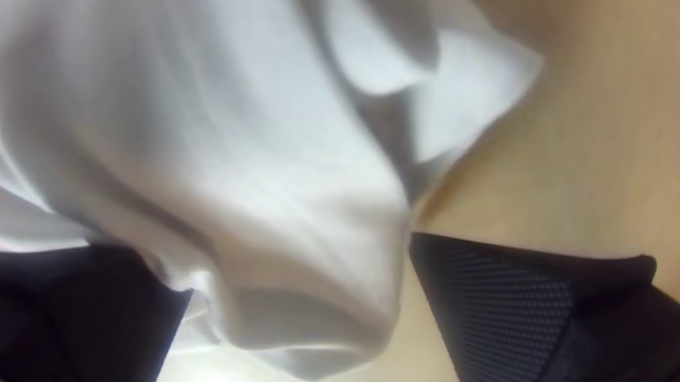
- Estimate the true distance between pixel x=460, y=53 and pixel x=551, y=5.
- 43 millimetres.
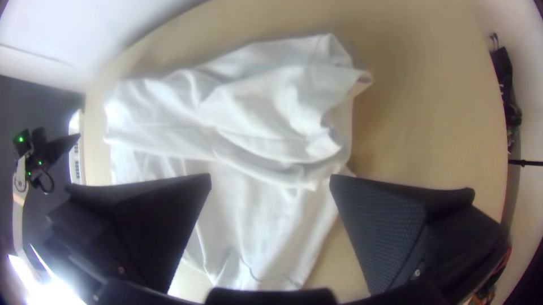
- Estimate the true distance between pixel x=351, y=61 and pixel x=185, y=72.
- 243 millimetres.
